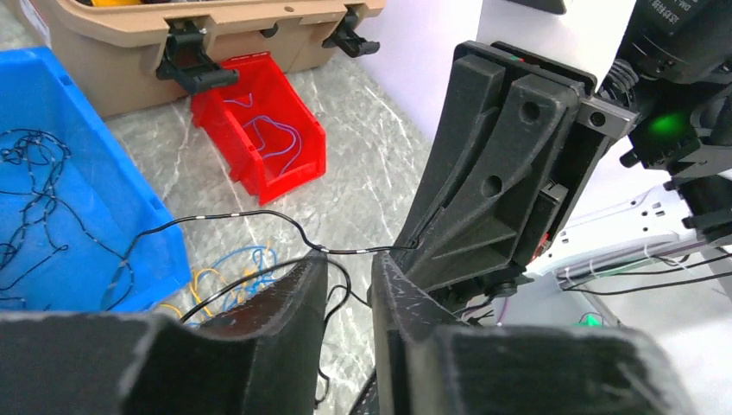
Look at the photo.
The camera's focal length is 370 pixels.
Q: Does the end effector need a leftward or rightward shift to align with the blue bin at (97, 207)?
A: Left
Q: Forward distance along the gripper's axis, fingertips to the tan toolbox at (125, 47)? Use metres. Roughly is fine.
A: 0.23 m
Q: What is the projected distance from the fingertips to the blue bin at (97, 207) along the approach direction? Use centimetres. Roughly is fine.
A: 17 cm
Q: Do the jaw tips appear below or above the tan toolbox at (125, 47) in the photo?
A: Below
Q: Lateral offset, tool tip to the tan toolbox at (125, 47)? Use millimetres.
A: 204 mm to the left
